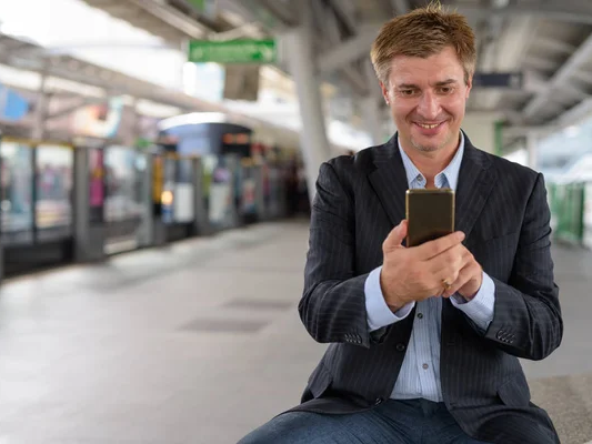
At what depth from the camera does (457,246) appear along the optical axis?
1548 millimetres

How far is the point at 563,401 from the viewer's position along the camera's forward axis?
3371 millimetres

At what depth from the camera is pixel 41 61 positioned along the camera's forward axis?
55.6 feet

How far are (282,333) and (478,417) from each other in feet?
17.2

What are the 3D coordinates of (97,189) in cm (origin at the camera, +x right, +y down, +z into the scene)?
(-343, -56, 1363)

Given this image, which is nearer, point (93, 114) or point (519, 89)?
point (519, 89)

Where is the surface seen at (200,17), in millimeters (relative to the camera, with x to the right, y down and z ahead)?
(-2030, -4355, 16834)

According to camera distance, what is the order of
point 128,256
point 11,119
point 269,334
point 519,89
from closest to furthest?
point 269,334
point 128,256
point 519,89
point 11,119

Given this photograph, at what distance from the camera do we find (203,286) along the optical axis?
10.2m

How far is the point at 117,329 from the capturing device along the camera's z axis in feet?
23.6

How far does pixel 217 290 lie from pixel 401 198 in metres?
8.10

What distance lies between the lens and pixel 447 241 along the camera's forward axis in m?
1.53

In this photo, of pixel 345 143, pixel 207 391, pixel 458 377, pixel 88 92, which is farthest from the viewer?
pixel 345 143

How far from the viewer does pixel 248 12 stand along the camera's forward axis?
1149 cm

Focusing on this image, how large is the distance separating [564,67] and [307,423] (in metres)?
22.3

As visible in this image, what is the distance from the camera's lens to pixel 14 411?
4.65 meters

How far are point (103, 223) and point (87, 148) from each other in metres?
1.36

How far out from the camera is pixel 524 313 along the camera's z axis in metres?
1.82

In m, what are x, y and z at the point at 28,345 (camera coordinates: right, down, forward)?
(-2.19, 1.01, 6.45)

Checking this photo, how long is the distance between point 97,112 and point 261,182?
5.89 metres

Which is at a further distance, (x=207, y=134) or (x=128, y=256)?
(x=207, y=134)

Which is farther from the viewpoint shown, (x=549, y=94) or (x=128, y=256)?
(x=549, y=94)

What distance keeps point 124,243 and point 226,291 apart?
19.9 ft
